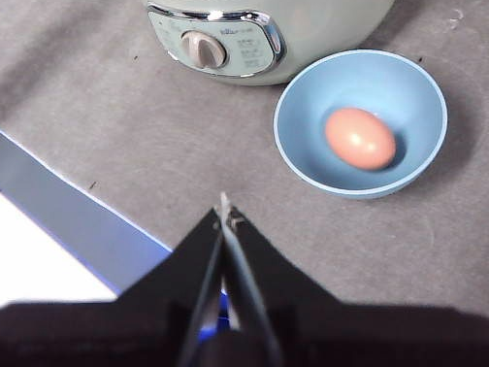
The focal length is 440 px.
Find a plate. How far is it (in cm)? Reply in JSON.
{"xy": [305, 111], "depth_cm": 36.4}
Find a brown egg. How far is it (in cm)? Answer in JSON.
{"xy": [359, 138], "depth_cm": 33.0}
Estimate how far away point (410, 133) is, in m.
0.34
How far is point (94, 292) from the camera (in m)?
0.39
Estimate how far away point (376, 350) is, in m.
0.05
